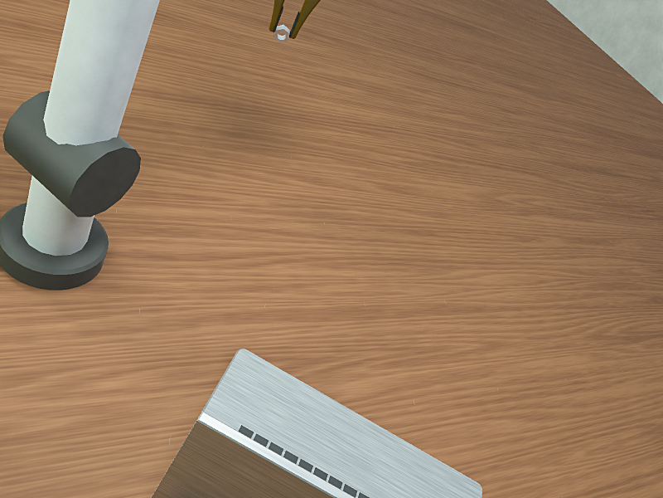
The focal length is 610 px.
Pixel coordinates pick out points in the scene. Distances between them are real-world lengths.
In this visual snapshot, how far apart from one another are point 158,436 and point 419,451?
0.32 meters

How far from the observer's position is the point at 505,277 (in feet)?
3.80

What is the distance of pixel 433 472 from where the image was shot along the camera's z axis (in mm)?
742

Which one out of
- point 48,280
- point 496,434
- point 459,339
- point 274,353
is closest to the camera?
point 48,280

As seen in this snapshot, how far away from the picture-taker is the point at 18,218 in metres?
0.70

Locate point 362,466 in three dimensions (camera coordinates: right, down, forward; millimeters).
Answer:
(36, 251, 703)

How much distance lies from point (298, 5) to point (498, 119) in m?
0.65

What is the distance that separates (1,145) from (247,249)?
14.09 inches

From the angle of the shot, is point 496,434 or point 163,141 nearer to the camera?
point 496,434

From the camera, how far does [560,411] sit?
954 mm

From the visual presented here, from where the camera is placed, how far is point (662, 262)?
1.56 metres

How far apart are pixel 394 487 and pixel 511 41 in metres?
2.19

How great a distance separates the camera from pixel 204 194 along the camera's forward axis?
0.93 metres

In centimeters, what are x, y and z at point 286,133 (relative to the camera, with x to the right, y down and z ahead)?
(-8.7, -22.3, 117.0)

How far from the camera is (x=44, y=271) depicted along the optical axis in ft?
2.20

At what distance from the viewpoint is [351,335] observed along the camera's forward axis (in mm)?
863

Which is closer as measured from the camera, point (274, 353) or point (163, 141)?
point (274, 353)

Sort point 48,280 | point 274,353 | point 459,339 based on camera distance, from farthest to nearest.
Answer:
point 459,339 → point 274,353 → point 48,280

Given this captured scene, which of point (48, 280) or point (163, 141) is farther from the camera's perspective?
point (163, 141)

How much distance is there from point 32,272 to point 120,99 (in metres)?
0.23

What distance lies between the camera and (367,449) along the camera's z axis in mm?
722

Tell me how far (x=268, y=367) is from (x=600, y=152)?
5.295ft

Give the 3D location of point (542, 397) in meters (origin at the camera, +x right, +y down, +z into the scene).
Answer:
(0.333, 0.235, 0.956)
